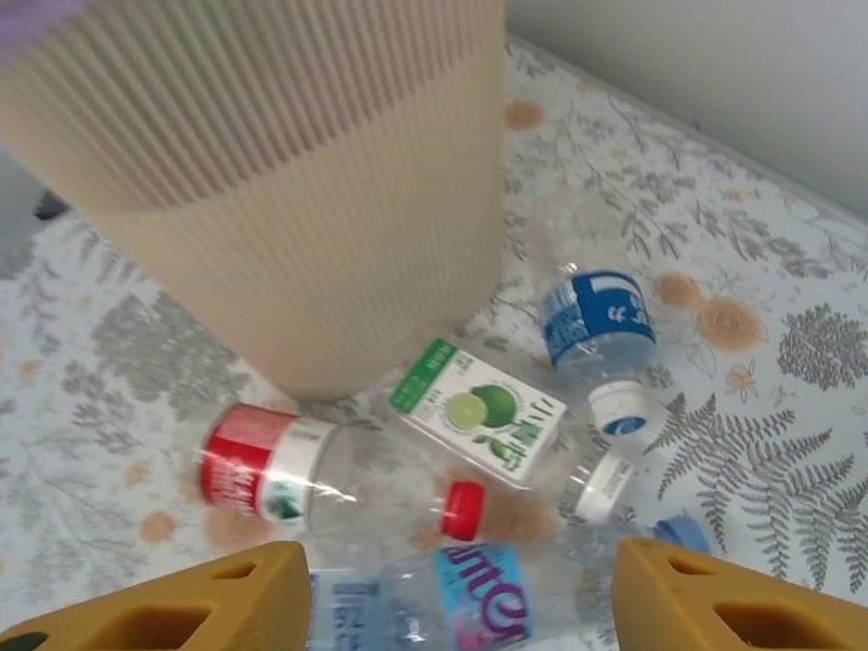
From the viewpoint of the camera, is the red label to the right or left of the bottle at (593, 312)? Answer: Left.
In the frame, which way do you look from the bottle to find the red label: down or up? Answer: Down.
